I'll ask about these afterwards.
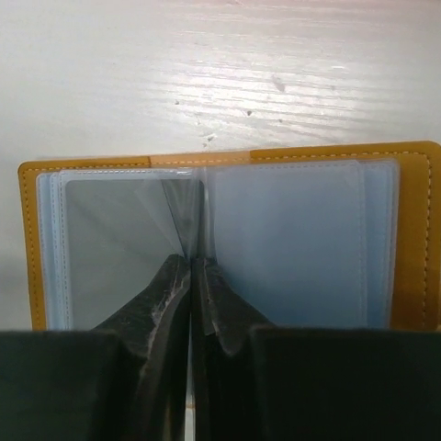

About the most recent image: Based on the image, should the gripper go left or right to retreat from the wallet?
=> left
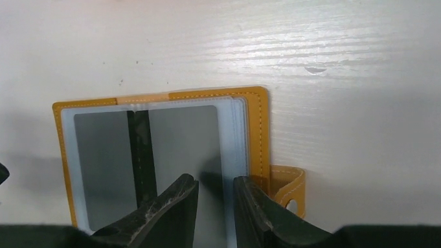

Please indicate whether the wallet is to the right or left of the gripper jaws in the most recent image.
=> left
